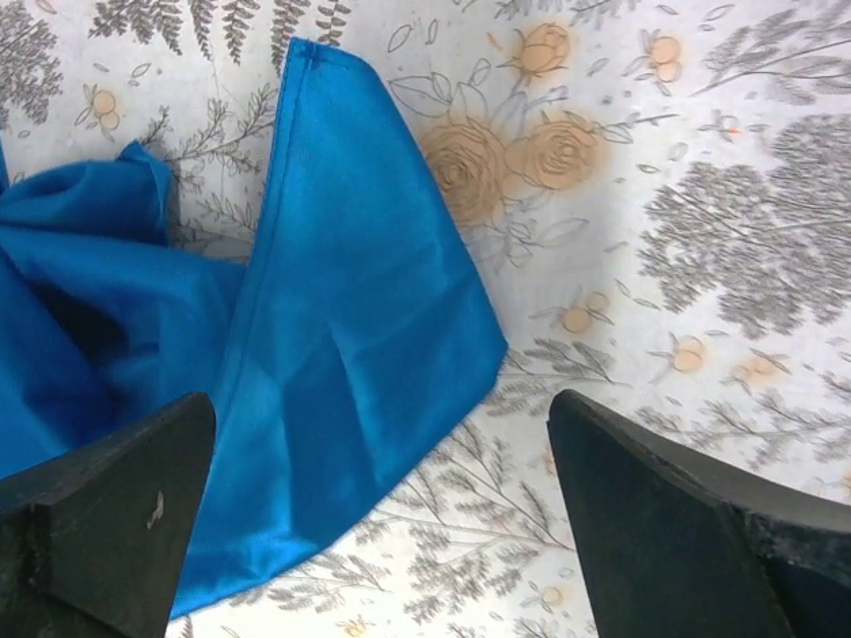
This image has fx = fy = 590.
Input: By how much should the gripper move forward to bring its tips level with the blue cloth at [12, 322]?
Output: About 0.050 m
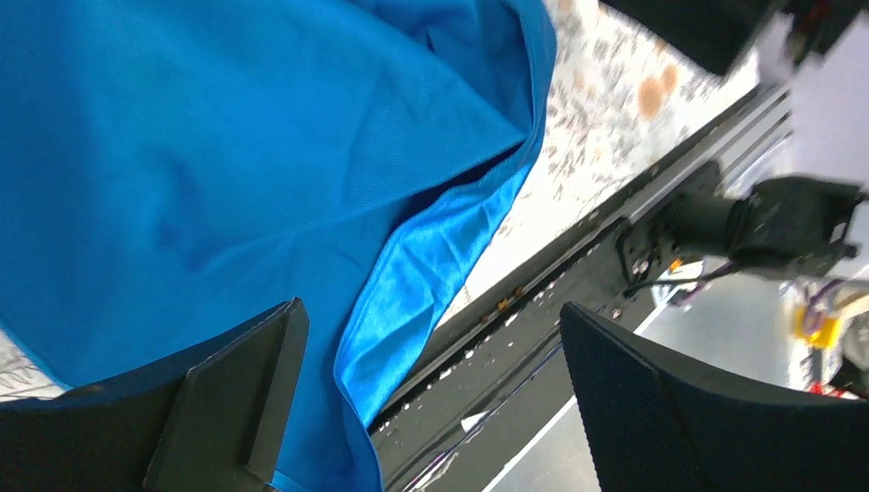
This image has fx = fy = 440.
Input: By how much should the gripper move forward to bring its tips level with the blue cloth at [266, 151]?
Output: About 0.118 m
